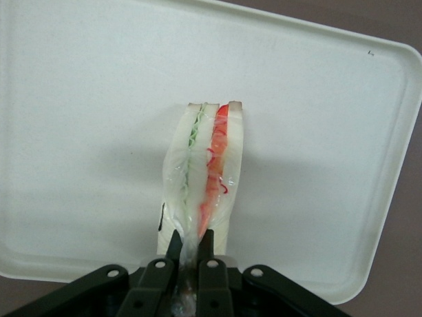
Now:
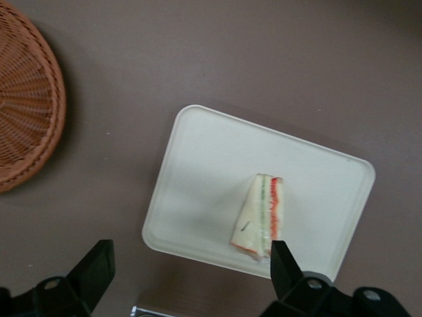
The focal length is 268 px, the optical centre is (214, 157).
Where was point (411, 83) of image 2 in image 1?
out of view
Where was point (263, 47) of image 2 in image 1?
out of view
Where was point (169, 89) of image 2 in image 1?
out of view
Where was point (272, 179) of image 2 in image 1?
[220, 110]
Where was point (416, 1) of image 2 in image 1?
out of view
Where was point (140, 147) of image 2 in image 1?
out of view
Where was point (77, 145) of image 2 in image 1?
out of view
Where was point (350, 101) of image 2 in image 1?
out of view
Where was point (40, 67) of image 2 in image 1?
out of view
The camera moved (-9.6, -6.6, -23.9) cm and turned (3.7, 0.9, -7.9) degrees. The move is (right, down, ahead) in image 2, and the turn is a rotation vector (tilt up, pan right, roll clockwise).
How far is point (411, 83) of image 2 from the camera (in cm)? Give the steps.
Same point in image 1: out of view, so can't triangulate
Depth by eye ≈ 47.8 cm
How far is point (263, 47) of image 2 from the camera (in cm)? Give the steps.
Same point in image 1: out of view, so can't triangulate
Depth by eye ≈ 44.8 cm
